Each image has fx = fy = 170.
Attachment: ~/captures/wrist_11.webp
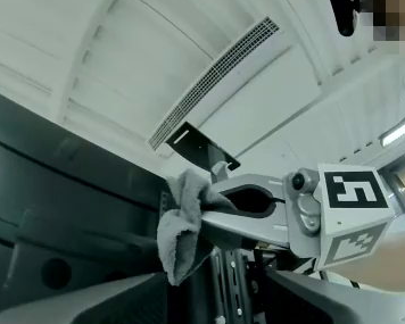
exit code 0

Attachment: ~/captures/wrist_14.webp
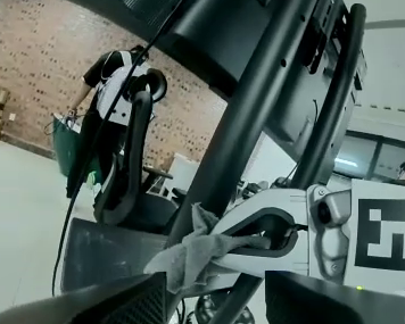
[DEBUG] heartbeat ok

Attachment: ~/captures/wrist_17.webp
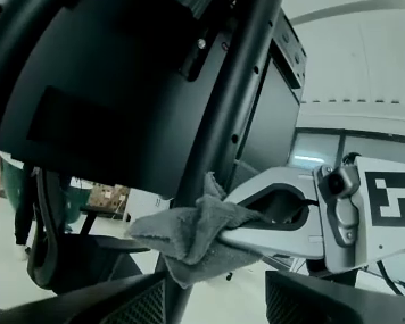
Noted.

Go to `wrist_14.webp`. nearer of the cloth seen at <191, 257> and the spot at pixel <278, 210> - The cloth seen at <191, 257>
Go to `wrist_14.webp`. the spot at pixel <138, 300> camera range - 5.6 centimetres
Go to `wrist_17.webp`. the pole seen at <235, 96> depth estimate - 18.0 centimetres
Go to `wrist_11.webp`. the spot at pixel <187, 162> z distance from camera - 174.1 centimetres
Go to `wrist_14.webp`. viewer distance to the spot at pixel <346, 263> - 8.9 centimetres
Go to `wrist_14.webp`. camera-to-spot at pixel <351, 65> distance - 29.8 centimetres
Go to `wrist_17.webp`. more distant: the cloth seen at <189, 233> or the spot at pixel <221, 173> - The spot at pixel <221, 173>
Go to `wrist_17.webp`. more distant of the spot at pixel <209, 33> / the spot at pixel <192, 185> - The spot at pixel <209, 33>
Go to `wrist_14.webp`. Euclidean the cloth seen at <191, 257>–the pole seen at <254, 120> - 15.3 centimetres
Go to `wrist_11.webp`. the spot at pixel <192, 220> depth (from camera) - 14.2 centimetres
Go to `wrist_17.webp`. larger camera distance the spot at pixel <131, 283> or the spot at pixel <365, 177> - The spot at pixel <365, 177>
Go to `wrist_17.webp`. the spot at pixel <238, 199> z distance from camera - 15.3 centimetres
